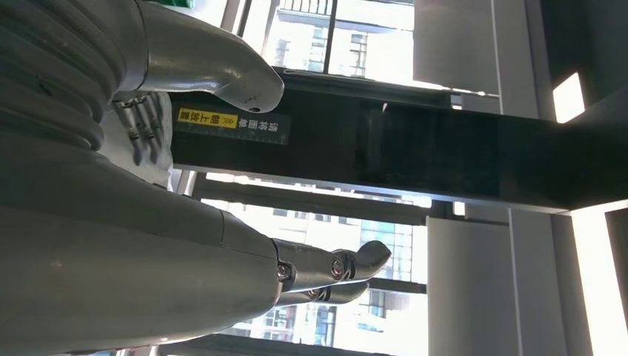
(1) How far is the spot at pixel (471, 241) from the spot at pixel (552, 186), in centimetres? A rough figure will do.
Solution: Just about 149 centimetres.
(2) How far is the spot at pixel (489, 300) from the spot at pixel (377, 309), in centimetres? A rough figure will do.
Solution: Just about 66 centimetres.
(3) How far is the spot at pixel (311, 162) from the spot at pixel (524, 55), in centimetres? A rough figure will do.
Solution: Just about 180 centimetres.
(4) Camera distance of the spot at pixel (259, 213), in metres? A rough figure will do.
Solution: Looks like 2.37 metres.
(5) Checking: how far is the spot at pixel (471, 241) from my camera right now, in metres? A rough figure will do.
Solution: Estimated at 1.77 metres.
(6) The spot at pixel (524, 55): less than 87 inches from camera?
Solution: yes
